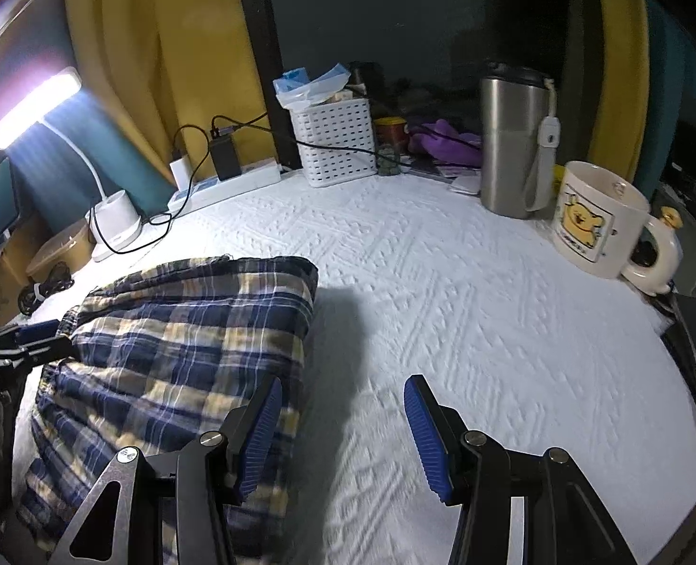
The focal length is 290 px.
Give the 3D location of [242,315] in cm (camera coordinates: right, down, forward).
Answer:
(-6.7, 2.0, 17.7)

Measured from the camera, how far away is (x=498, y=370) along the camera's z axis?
0.160 meters

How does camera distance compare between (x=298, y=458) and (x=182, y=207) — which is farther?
(x=182, y=207)

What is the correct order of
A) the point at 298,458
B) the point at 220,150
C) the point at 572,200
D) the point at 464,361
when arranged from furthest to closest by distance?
the point at 220,150, the point at 572,200, the point at 464,361, the point at 298,458

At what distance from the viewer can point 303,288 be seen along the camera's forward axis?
0.194m

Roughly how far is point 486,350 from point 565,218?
0.519 ft

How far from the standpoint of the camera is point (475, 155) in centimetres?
33.1

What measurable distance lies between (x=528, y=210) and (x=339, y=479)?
0.928 feet

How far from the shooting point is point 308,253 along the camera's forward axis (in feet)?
0.903

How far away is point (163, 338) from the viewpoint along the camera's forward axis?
0.164m

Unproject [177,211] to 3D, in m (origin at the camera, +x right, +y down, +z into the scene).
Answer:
(-0.265, -0.118, 0.397)

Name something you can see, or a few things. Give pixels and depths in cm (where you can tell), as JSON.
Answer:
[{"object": "bear mug", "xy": [597, 221]}, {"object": "steel tumbler", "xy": [515, 145], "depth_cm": 22.5}, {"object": "cover", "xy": [487, 316], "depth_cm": 19.1}, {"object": "pants", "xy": [180, 352], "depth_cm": 16.0}]

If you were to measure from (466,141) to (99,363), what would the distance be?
17.46 inches

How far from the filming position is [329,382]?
0.565 ft

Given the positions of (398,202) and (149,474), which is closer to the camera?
(149,474)

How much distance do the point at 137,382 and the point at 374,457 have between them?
14.9cm

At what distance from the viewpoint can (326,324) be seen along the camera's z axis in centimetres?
20.7

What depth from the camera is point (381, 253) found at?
25.9cm
